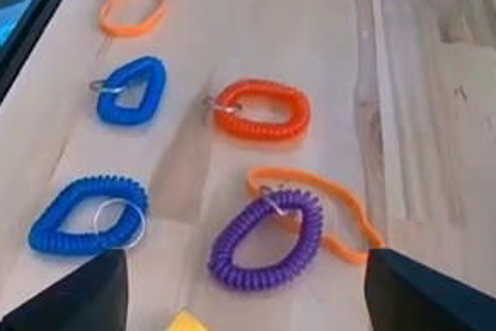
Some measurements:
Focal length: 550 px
If the image is turned a quarter turn counterclockwise, does the blue coil at column 51, row 241 end up higher or lower than the purple coil at column 253, row 278?
[a] lower [b] higher
a
Moving the blue coil at column 51, row 241 which way, right or left, would make it more off-centre in the picture?
[a] right [b] left
b
